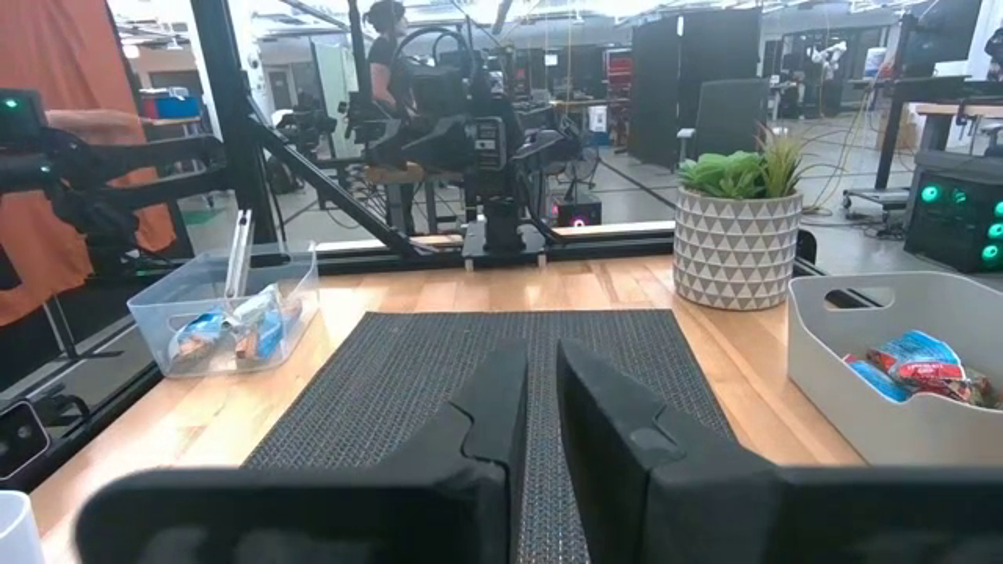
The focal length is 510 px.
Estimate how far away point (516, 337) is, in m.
0.539
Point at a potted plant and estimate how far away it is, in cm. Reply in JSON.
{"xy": [740, 198], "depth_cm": 53.7}
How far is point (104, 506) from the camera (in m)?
0.034
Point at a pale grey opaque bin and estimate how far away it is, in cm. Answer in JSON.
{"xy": [928, 430], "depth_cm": 27.7}
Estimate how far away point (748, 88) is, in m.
3.457
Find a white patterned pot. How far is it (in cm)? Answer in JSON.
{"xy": [737, 234], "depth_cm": 53.0}
